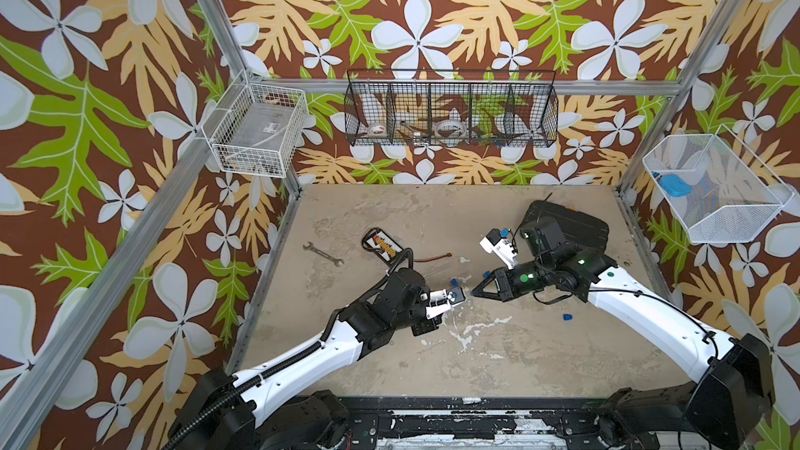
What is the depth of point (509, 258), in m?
0.71
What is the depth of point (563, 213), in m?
1.07
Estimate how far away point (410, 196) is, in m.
1.21
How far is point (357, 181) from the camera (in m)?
1.25
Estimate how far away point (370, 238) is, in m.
1.07
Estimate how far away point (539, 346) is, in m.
0.88
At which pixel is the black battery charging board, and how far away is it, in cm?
(375, 239), 106.2 cm
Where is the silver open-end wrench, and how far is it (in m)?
(338, 262), 1.029 m
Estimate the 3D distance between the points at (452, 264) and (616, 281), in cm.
55.8
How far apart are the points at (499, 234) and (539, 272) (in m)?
0.12
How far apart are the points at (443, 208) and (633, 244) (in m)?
0.62
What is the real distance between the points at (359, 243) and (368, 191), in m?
0.24
